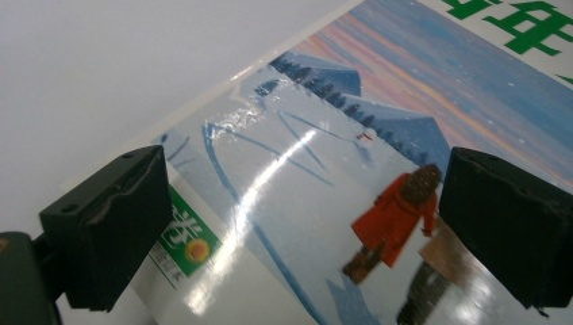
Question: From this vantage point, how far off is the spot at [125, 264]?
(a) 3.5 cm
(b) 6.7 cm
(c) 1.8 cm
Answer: b

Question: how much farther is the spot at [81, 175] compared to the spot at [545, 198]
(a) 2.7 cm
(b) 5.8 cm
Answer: b

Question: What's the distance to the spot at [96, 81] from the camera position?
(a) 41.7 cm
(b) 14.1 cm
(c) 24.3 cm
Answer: b

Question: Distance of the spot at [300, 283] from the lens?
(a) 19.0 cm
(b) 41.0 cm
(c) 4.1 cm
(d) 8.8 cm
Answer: d

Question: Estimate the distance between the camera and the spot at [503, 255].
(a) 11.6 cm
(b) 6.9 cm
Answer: b

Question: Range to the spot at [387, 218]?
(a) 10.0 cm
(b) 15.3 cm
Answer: a

